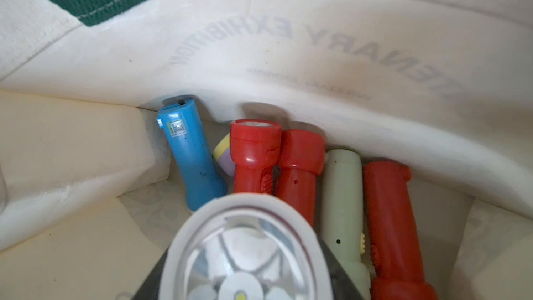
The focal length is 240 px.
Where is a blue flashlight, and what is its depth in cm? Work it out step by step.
Pixel: (179, 121)
Edges: (175, 159), (208, 147)
Apparent size = √((208 - 175)² + (159 - 147)²) = 35 px
True size ≈ 3.4 cm
Distance from the camera = focal length · true size / apparent size = 240 · 3.4 / 35 = 23.3 cm
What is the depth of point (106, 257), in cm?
18.6
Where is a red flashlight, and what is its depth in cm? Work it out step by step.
Pixel: (255, 134)
Edges: (230, 155), (277, 157)
Apparent size = √((277 - 230)² + (157 - 155)²) = 47 px
True size ≈ 4.0 cm
Distance from the camera = focal length · true size / apparent size = 240 · 4.0 / 47 = 20.4 cm
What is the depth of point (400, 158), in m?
0.21
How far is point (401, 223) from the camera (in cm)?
19.3
